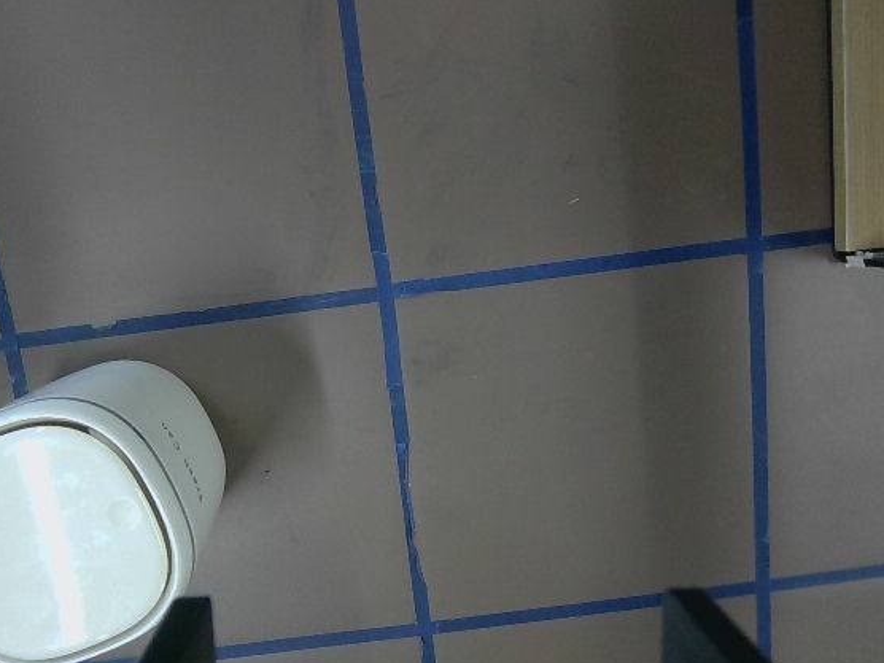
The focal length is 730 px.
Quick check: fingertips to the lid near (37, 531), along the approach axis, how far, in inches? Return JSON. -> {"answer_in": 7.5}
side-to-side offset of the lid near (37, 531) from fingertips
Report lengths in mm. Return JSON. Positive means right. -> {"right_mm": -177}
